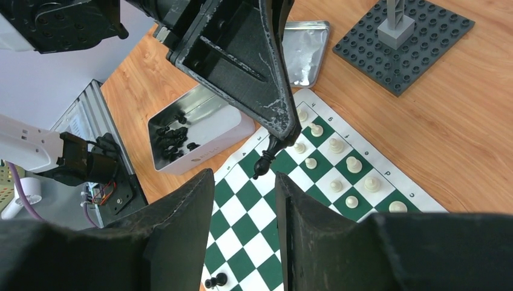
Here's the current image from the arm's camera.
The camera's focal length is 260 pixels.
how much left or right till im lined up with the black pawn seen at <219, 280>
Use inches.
Something like 1.8 inches left.
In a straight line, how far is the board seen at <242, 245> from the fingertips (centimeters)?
That's about 28.7 centimeters.
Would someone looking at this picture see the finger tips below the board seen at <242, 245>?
No.
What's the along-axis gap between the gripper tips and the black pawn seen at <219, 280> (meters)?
Roughly 0.010 meters.
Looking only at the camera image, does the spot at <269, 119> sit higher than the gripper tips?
Yes.
